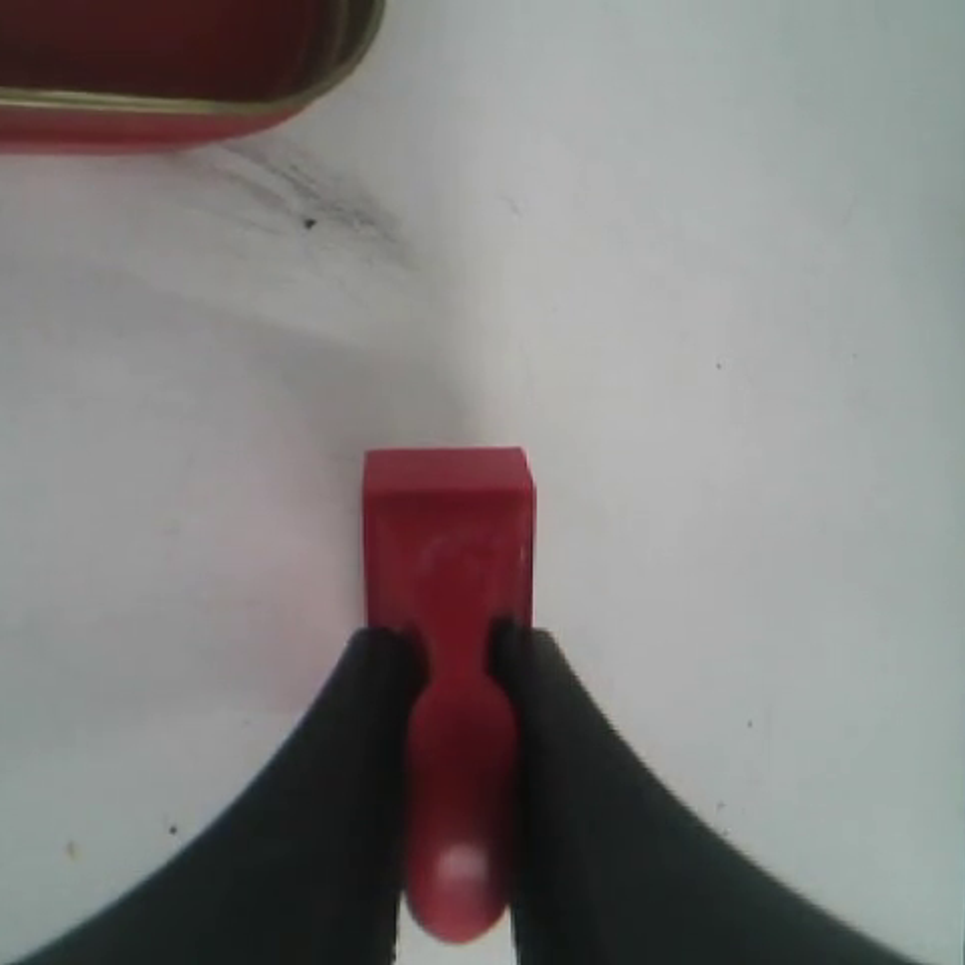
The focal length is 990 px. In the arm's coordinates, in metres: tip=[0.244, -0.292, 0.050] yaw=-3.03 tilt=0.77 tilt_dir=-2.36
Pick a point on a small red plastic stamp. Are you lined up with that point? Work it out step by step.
Small red plastic stamp: at (447, 543)
Going straight down, the gripper lands at: (327, 673)
Gap right in the picture: about -0.007 m, ignoring height (the point only appears right of the landing spot because of the viewpoint)
Gap up in the picture: about 0.019 m
Picture right, in the arm's axes = (cos(yaw), sin(yaw)) = (cos(-3.03), sin(-3.03)) = (-0.994, -0.111)
Picture up, in the arm's axes = (-sin(yaw), cos(yaw)) = (0.111, -0.994)
Move = gap right * picture right + gap up * picture up = -0.007 * (-0.994, -0.111) + 0.019 * (0.111, -0.994) = (0.009, -0.018) m
Target = tip + move = (0.244, -0.292) + (0.009, -0.018) = (0.253, -0.310) m
Length of the move = sqrt(0.009^2 + (-0.018)^2) = 0.02012 m
Lined up (within 0.02 m)? 0.02012 >= 0.02, so no
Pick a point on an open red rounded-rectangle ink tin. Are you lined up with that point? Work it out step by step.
Open red rounded-rectangle ink tin: at (41, 111)
Going straight down, the gripper lands at: (327, 673)
Gap right in the picture: about -0.049 m
Gap up in the picture: about 0.062 m
Picture right, in the arm's axes = (cos(yaw), sin(yaw)) = (cos(-3.03), sin(-3.03)) = (-0.994, -0.111)
Picture up, in the arm's axes = (-sin(yaw), cos(yaw)) = (0.111, -0.994)
Move = gap right * picture right + gap up * picture up = -0.049 * (-0.994, -0.111) + 0.062 * (0.111, -0.994) = (0.056, -0.056) m
Target = tip + move = (0.244, -0.292) + (0.056, -0.056) = (0.300, -0.348) m
Length of the move = sqrt(0.056^2 + (-0.056)^2) = 0.079 m
Lined up (within 0.02 m)? 0.079 >= 0.02, so no
